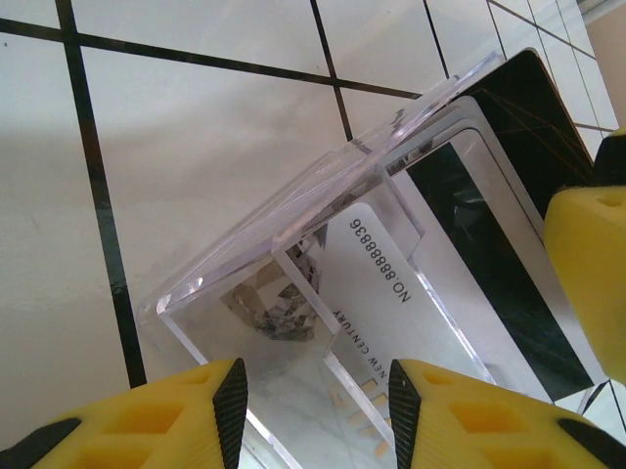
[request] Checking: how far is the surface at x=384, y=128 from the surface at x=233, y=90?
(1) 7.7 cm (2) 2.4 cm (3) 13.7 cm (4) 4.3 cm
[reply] 1
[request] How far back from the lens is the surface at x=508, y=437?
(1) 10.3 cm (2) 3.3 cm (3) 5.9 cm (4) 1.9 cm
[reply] 3
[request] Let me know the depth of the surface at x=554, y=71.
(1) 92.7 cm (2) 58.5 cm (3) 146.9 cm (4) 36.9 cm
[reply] 4
